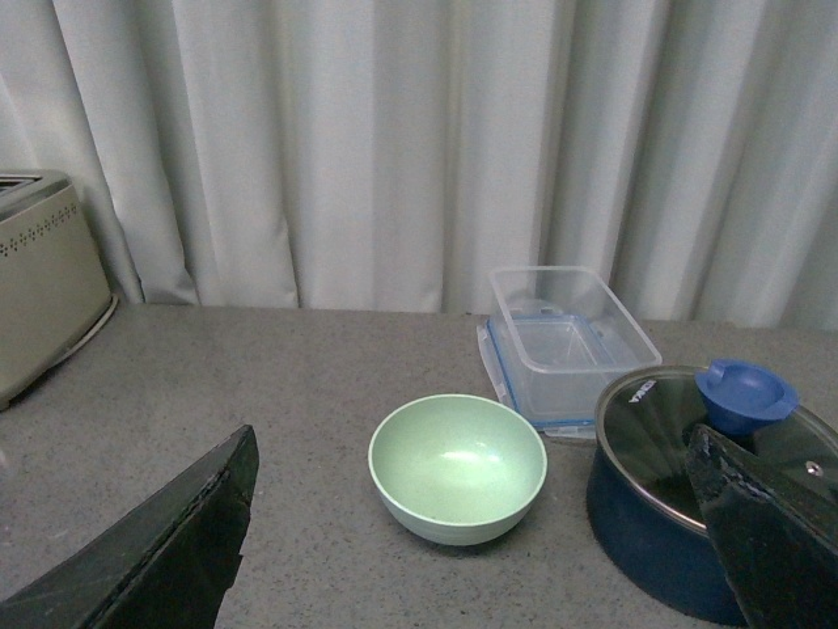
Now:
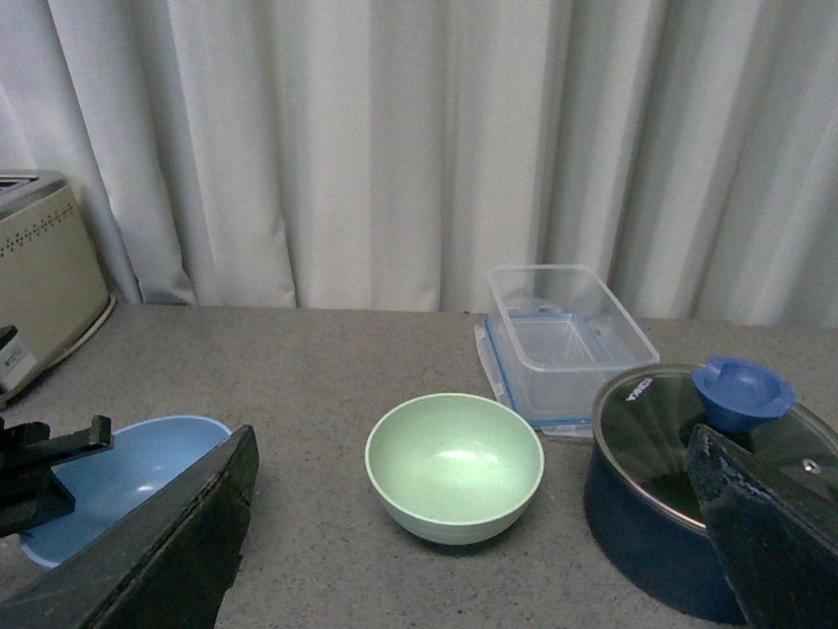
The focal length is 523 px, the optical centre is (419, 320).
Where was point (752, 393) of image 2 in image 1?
[755, 396]
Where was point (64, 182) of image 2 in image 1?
[68, 182]
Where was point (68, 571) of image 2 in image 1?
on the gripper
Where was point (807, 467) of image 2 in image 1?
[810, 469]
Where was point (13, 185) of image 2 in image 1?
[17, 185]
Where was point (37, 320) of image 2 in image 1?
[40, 319]
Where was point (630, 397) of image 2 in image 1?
[633, 399]
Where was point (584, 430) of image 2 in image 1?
[587, 431]
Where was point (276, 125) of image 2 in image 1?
[280, 125]
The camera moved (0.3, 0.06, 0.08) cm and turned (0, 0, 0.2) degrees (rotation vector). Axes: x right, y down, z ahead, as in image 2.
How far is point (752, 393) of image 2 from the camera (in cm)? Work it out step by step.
In image 1: (755, 396)
Lens distortion: small
Without the rotation = (755, 396) rotated by (0, 0, -0.2) degrees = (755, 395)
Shift in x = 755 − 752 = 3 px, too small to triangulate
Depth by eye ≈ 33.8 cm
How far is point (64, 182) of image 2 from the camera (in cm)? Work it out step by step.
In image 1: (68, 182)
Lens distortion: small
Without the rotation = (68, 182) rotated by (0, 0, -0.2) degrees = (68, 183)
Shift in x = 68 − 64 = 4 px, too small to triangulate
Depth by eye ≈ 60.2 cm
